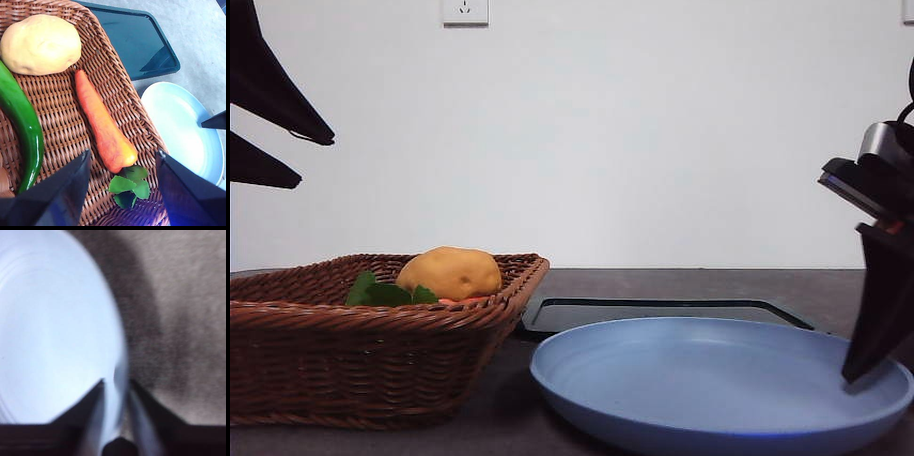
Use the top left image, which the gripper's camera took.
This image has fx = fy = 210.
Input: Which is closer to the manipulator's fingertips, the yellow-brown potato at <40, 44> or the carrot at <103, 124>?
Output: carrot
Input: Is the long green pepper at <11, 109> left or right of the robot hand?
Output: left
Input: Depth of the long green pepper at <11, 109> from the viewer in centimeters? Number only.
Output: 21.5
